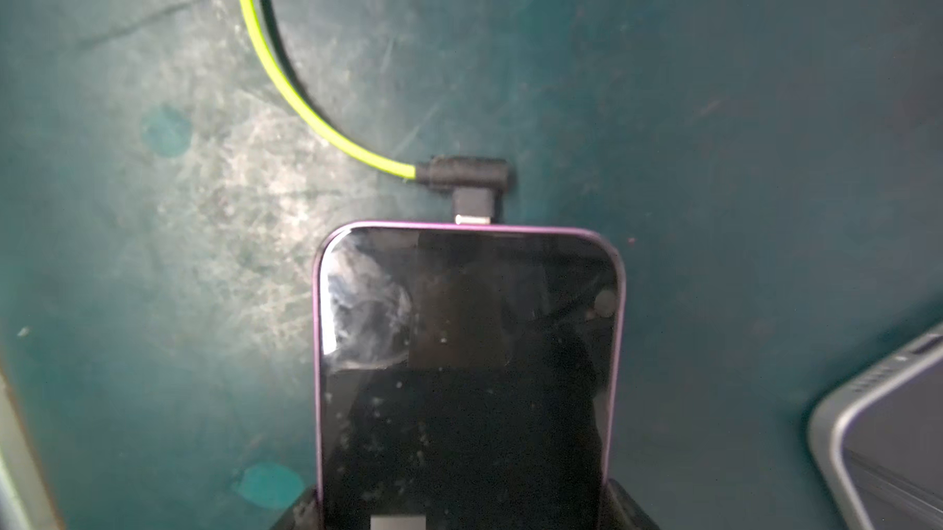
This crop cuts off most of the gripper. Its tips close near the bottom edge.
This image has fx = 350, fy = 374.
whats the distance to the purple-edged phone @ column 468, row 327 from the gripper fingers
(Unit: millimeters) 51 millimeters.
